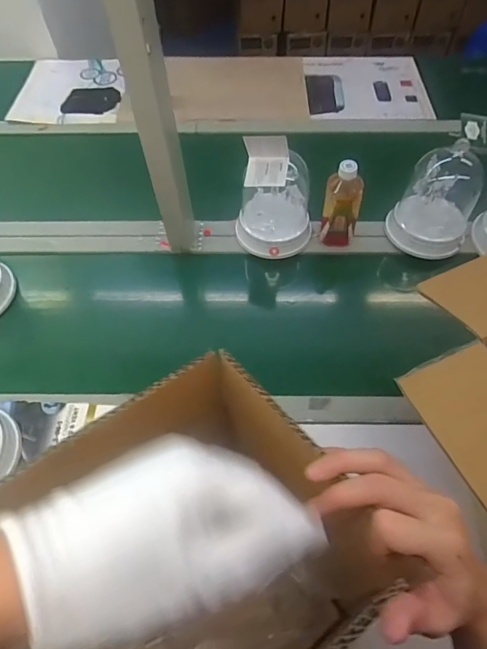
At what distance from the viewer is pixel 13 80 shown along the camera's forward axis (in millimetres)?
1196

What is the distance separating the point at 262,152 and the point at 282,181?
64 mm

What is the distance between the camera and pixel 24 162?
113.1 cm

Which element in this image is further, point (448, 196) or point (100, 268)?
point (100, 268)

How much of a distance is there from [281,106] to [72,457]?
1068 mm

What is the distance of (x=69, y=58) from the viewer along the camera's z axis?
1.241 meters

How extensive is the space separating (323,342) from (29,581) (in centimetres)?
92.5

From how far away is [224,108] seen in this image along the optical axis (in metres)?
1.116

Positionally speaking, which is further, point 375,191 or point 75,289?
point 75,289

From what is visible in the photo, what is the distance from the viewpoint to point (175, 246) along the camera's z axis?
0.849 meters

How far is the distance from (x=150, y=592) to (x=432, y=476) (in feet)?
1.787

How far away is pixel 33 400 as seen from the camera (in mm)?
722

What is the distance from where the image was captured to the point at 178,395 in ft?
1.115

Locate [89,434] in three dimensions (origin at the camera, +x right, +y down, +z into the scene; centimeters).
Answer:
(-11.3, 8.0, 32.4)

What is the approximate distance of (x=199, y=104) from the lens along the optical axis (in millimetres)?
1109

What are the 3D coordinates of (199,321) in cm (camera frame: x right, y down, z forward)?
(-10.3, -0.8, 102.4)

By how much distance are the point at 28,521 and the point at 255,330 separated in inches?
34.83

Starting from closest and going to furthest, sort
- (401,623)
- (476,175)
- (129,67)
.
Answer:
(401,623)
(129,67)
(476,175)

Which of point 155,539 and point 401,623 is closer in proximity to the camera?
point 155,539

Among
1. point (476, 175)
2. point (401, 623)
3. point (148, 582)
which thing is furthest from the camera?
point (476, 175)

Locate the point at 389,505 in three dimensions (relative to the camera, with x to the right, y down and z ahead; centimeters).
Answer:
(9.1, 11.2, 27.7)

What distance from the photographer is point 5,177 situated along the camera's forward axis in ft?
3.725

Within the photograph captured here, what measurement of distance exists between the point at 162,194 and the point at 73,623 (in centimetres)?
66.2
